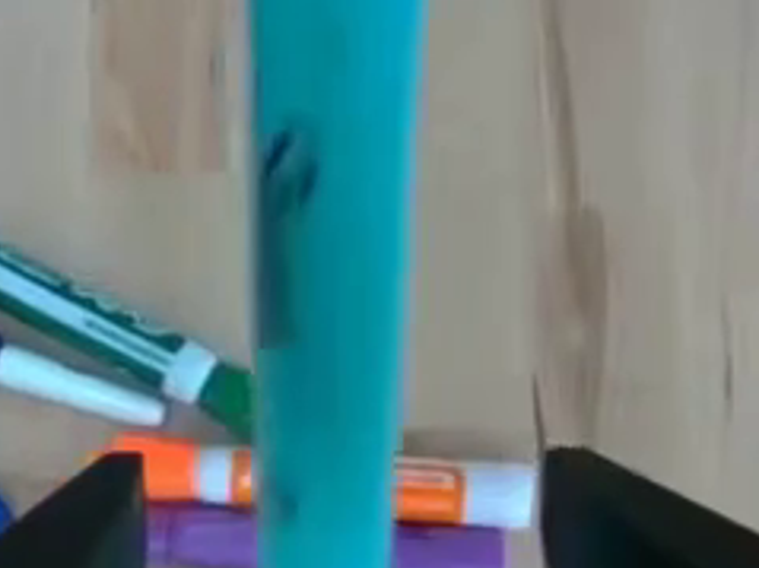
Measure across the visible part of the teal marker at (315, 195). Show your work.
True size: about 1.5 cm
Edge pixels: (256, 194), (408, 197)
Size in pixels = sqrt((408 - 256)^2 + (197 - 194)^2) = 152 px
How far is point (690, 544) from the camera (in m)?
0.082
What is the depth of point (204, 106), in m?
0.317
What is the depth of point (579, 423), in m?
0.300
